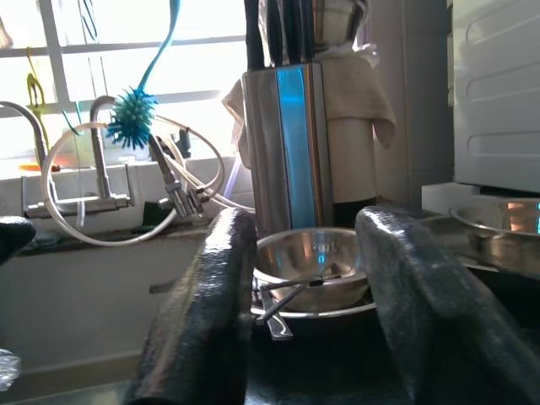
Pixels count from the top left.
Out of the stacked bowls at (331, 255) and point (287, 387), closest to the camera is point (287, 387).
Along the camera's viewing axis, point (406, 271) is 67 millimetres out.
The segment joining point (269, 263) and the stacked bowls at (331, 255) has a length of 59 millimetres.
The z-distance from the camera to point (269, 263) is 309 millimetres.
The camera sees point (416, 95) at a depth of 715 millimetres.
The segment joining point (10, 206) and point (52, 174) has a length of 89 millimetres.
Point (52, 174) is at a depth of 628 millimetres.
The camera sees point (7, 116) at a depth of 639 millimetres.
